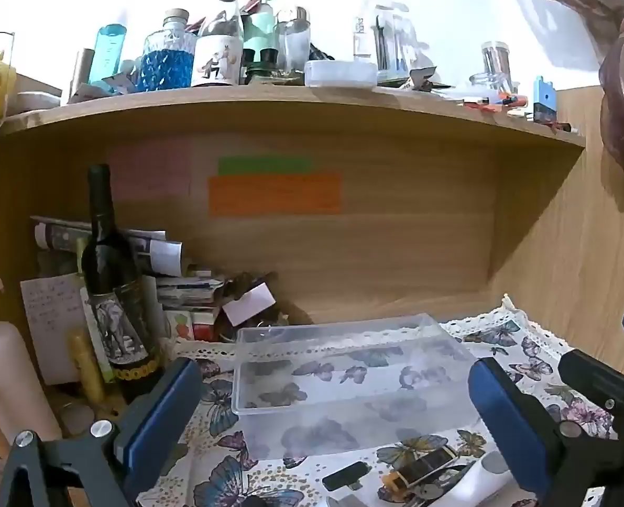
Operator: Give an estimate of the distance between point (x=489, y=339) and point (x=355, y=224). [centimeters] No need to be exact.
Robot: Roughly 31cm in a straight line.
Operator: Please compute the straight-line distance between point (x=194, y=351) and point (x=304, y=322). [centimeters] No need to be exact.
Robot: Roughly 21cm in a straight line.
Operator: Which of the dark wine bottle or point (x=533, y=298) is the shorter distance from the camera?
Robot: The dark wine bottle is closest.
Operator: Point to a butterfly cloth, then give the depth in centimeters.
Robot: (x=230, y=495), 22cm
